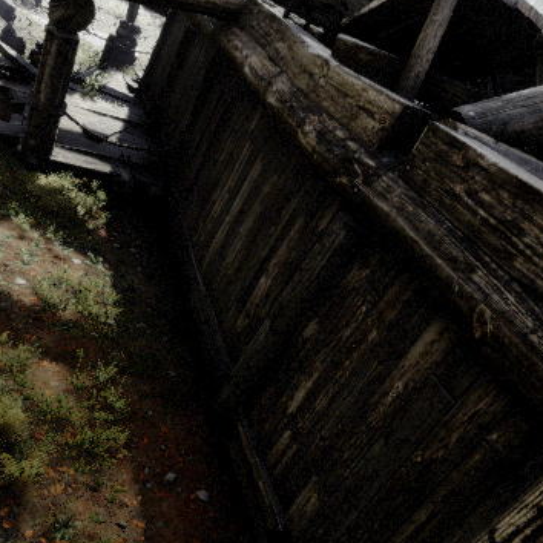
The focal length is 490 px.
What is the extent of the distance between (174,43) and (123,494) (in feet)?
31.2

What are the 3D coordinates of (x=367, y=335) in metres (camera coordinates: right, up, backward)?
(0.67, -0.45, -3.40)

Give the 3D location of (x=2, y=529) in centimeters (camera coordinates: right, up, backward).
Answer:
(-176, -170, -307)

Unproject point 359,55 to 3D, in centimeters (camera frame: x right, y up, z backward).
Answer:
(87, 210, -503)

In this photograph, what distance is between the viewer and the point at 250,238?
534cm

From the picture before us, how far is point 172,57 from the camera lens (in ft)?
34.1

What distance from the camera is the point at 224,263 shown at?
5.78 meters

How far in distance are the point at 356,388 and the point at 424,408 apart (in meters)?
0.61

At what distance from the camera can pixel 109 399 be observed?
4339 mm

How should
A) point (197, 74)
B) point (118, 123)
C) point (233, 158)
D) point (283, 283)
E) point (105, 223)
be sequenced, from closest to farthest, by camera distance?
point (283, 283) < point (233, 158) < point (105, 223) < point (197, 74) < point (118, 123)

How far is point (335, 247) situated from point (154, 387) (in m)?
2.23

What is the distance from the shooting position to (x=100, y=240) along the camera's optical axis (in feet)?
21.9

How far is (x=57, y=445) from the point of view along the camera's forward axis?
12.1ft

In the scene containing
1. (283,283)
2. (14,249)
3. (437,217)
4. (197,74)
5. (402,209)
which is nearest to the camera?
(437,217)

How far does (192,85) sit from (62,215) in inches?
129

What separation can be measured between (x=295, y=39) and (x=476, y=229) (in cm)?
373

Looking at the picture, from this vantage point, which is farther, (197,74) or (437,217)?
(197,74)

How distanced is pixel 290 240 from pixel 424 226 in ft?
5.54

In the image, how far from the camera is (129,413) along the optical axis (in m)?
4.29

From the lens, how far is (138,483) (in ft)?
12.6

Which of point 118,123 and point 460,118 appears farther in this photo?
point 118,123

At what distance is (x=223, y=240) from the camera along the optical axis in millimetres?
5965
